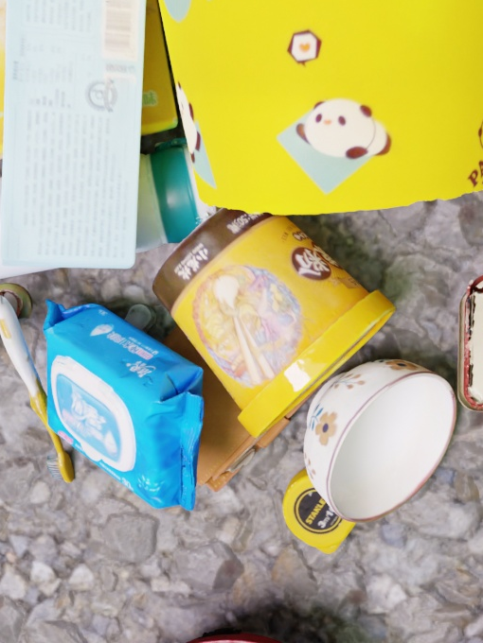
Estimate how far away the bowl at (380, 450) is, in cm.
58.6
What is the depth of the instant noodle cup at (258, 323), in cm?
54.3
